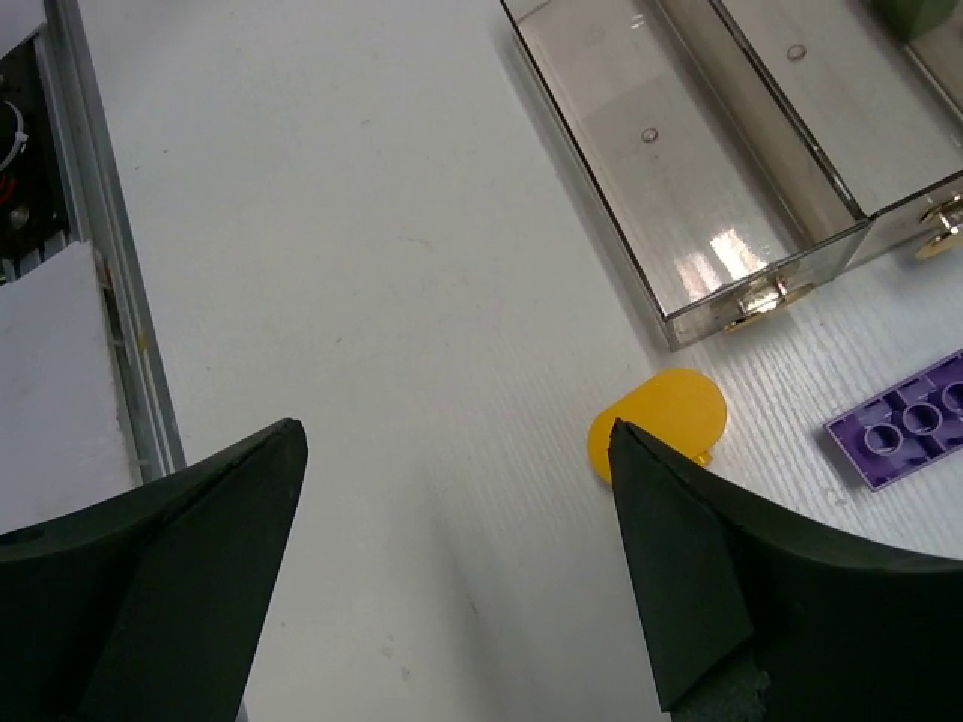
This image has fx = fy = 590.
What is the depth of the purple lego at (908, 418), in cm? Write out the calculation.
Actual size ≈ 3.2 cm
Edges: (893, 387), (931, 462)
Size in pixels = sqrt((931 - 893)^2 + (462 - 387)^2) = 84 px
Depth = focal length * actual size / size in pixels = 590 * 3.2 / 84 = 22.5 cm
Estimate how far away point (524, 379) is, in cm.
31.2
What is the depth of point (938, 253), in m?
0.255
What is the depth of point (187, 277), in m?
0.414
